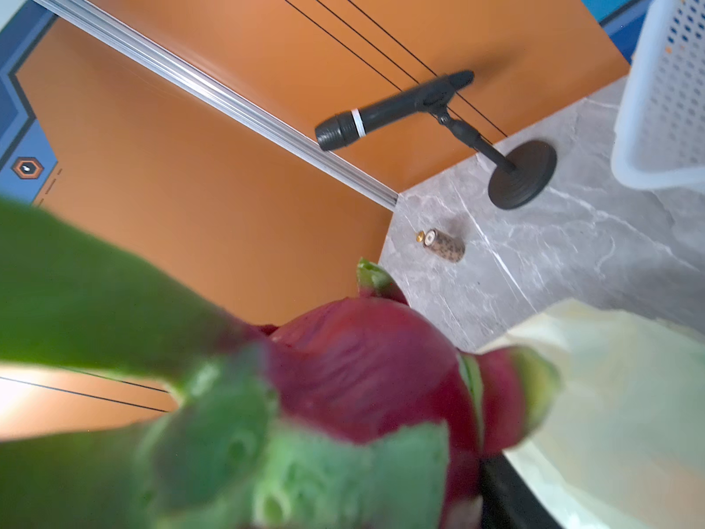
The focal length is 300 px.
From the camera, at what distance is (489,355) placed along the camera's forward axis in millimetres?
81

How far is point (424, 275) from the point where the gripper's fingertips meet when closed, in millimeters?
563

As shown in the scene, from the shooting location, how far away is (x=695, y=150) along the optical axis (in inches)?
10.45

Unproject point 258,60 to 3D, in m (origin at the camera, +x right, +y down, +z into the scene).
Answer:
(-0.200, -0.410, 0.630)

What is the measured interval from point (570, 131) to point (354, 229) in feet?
1.861

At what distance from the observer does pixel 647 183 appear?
0.756 ft

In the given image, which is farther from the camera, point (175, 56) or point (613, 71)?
point (175, 56)

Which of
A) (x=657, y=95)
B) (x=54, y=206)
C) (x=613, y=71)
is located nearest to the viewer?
(x=657, y=95)

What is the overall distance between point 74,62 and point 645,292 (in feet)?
3.525

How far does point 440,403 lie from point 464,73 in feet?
1.503

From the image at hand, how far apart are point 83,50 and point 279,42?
47.1 centimetres

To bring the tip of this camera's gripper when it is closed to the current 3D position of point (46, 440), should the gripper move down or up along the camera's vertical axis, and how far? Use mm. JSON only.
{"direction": "up", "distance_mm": 26}

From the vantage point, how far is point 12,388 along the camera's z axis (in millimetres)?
585

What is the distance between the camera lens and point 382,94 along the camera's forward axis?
1.955ft

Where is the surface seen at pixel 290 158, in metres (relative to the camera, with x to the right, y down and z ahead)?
(-0.174, -0.280, 0.836)

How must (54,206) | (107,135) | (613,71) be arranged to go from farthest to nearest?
(107,135), (54,206), (613,71)

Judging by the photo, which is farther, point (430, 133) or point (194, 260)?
point (194, 260)

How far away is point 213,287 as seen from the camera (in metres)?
0.734

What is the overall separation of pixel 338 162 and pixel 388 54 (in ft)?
1.238

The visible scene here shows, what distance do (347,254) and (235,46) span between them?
52.9cm

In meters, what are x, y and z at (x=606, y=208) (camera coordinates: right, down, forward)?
(0.312, -0.064, 0.355)

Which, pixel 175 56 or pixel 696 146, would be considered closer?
pixel 696 146

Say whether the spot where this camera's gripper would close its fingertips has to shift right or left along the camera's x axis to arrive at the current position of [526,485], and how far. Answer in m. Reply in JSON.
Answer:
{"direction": "right", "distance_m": 0.033}

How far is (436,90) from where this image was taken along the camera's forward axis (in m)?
0.399

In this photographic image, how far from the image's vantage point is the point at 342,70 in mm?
579

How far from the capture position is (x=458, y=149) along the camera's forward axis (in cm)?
65.7

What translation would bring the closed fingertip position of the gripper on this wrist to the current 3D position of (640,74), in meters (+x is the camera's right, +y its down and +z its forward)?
(0.268, -0.214, 0.170)
